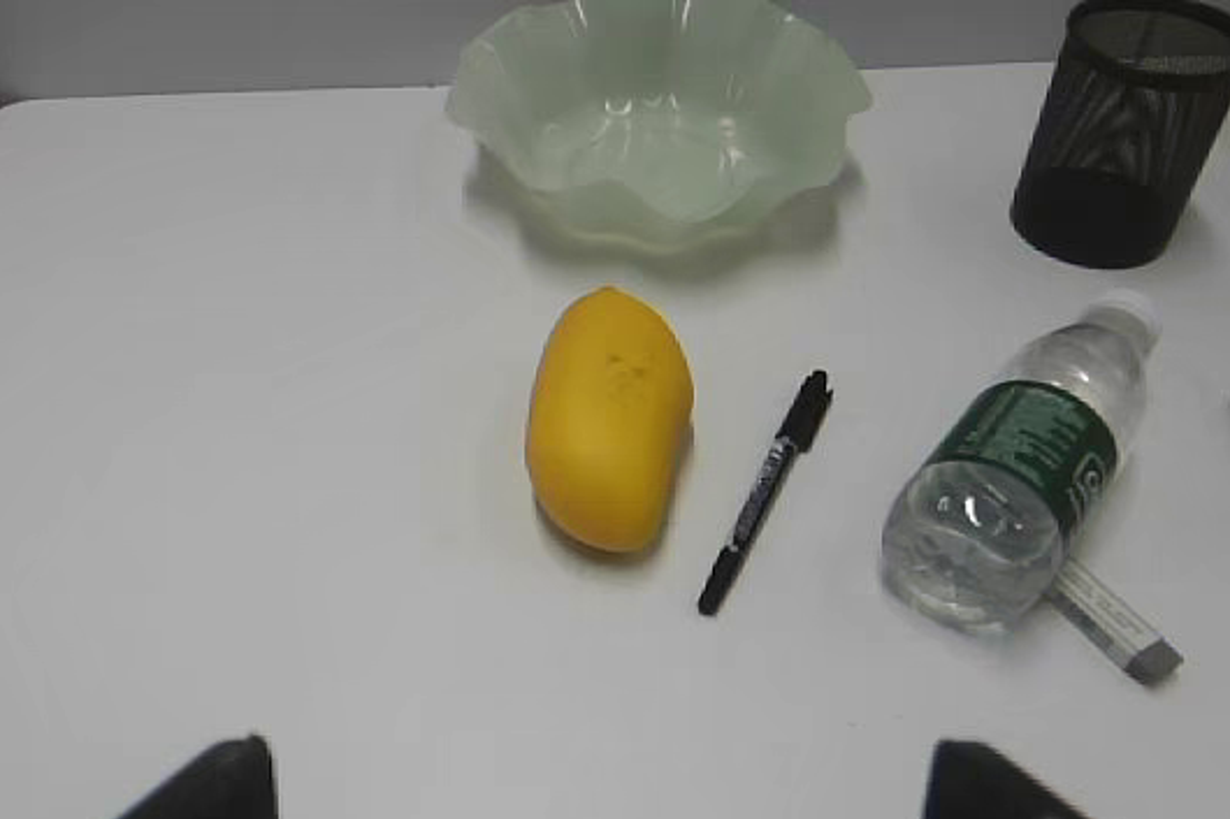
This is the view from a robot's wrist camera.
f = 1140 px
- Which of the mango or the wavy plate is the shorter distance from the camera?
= mango
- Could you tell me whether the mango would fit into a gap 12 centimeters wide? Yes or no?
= yes
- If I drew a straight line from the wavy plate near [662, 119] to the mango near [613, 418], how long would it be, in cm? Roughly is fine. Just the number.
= 30
